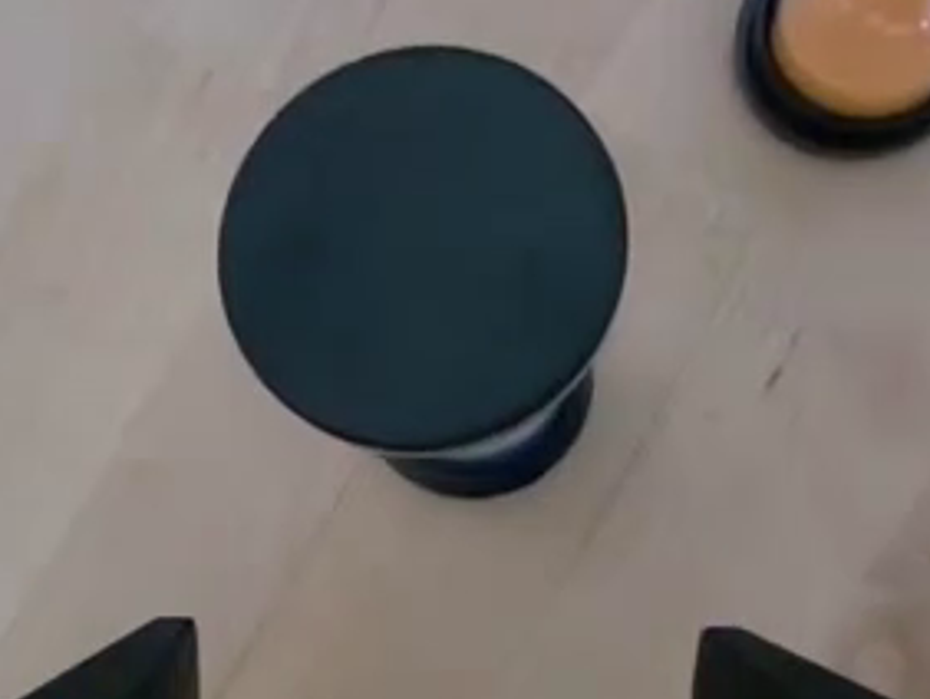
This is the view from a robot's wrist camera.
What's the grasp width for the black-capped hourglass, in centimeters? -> 5 cm
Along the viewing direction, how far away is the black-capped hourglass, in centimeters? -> 12 cm
